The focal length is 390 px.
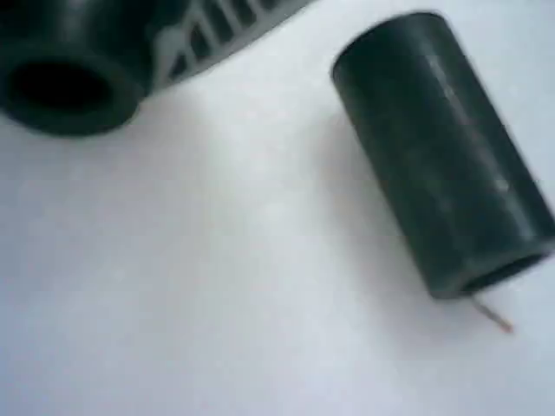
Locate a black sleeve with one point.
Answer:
[69,78]

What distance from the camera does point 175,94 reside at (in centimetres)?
11.7
